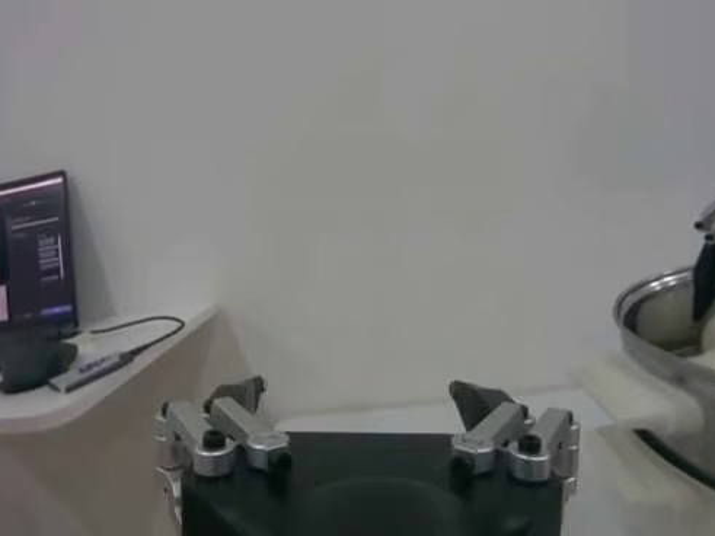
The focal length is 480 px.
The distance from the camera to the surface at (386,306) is 72.6 cm.
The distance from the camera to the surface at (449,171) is 68.4 cm.
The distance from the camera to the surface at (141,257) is 77.7 cm.
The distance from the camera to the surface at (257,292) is 75.5 cm.
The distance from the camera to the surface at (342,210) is 71.5 cm.
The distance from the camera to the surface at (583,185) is 66.0 cm.
